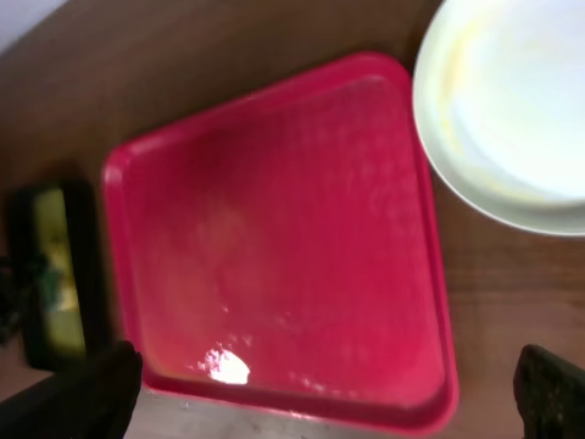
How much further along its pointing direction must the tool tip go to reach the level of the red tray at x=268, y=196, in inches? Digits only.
11.3

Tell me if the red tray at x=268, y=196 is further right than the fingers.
No.

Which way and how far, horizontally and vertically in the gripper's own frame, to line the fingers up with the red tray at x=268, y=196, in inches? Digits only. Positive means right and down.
(-2.3, 2.8)

